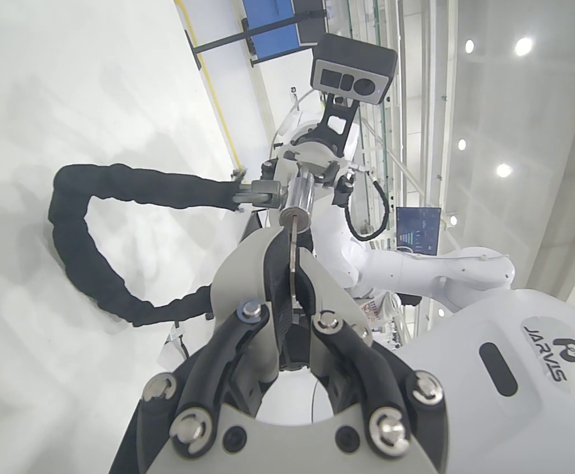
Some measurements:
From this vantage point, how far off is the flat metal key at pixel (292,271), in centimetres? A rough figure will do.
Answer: 12 centimetres.
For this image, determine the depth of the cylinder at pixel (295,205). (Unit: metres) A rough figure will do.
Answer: 0.15 metres.
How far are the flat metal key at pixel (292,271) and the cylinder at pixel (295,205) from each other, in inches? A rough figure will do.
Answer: 2 inches.
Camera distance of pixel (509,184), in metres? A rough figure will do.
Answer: 3.84 metres.
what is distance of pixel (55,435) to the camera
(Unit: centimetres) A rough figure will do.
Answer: 18 centimetres.
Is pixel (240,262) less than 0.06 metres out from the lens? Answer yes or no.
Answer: No.
